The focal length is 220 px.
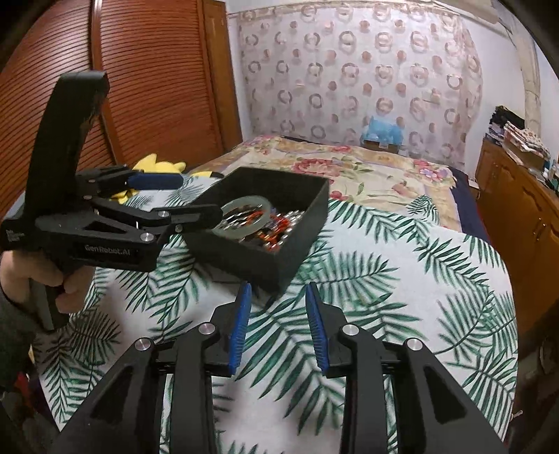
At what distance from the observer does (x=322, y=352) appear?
2.89 inches

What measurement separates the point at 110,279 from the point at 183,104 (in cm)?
113.2

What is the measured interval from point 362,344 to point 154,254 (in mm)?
107

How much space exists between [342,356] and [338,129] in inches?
82.39

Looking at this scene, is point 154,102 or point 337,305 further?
point 154,102

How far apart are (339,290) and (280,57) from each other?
7.216 feet

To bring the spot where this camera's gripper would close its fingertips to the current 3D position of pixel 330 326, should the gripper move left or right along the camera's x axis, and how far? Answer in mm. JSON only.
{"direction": "right", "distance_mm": 21}

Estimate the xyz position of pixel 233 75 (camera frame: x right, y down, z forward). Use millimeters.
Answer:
(-479, -1707, 1801)

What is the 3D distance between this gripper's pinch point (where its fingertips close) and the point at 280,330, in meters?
0.056

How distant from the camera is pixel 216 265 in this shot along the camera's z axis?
222 mm

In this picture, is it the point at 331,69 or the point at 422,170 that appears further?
the point at 331,69

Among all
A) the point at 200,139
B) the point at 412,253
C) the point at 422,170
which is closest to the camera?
the point at 412,253

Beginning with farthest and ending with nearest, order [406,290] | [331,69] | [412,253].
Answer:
1. [331,69]
2. [412,253]
3. [406,290]

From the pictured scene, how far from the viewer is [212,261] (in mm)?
219

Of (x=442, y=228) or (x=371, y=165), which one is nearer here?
(x=442, y=228)

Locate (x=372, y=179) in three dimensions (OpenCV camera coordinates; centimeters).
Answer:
(44.9, -26.9, 93.5)

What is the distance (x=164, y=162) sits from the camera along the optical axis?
0.703 meters

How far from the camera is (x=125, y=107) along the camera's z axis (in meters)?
0.667

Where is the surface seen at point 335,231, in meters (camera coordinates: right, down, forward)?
(0.067, -0.005, 0.250)

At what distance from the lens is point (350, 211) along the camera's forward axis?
27.6 centimetres

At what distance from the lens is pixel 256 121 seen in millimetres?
2113

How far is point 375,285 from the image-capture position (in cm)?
18.7

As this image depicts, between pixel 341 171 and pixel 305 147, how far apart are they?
0.399 m

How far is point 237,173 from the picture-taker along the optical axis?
11.02 inches

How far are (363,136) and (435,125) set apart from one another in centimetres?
69.5

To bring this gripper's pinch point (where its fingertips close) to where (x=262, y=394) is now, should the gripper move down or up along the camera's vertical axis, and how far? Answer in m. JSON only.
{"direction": "down", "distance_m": 0.079}

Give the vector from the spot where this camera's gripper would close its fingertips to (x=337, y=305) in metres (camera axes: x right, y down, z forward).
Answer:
(0.051, 0.024, 0.048)
